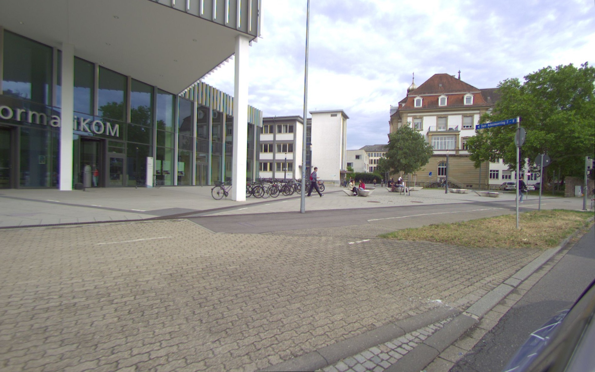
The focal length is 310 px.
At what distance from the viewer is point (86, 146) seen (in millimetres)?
35614

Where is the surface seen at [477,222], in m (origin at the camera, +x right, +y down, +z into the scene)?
(6.15, 1.27, 10.27)

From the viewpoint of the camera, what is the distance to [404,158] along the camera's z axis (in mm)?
23986

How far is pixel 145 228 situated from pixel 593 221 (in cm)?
1630

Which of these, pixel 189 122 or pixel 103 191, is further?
pixel 189 122

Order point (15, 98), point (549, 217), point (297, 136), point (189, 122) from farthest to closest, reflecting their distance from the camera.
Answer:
1. point (297, 136)
2. point (189, 122)
3. point (15, 98)
4. point (549, 217)

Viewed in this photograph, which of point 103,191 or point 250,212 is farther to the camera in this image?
point 103,191

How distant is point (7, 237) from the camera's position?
19.5 feet

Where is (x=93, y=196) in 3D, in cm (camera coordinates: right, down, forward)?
(-942, 61, 1447)

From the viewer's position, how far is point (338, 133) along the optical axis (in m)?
53.7

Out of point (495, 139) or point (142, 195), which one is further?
point (495, 139)

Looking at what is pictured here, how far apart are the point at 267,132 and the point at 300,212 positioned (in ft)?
144

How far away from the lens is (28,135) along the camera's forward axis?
17.8 metres

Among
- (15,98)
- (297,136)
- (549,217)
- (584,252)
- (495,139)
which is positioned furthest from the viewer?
(297,136)

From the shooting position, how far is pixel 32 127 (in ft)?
58.2

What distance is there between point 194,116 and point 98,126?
9848mm

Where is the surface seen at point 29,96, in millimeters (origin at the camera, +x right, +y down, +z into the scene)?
(-15196, -4780, 17719)

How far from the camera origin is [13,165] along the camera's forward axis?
1629cm

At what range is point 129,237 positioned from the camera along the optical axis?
6.35m

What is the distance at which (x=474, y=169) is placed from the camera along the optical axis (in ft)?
178

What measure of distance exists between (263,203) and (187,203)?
339 centimetres

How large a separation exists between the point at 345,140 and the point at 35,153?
48439mm

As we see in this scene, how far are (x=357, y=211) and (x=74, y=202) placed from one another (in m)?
10.9
